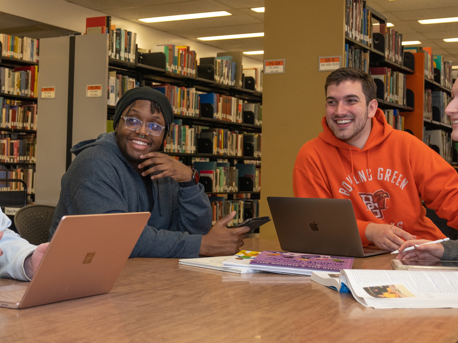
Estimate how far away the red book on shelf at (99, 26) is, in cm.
528.9
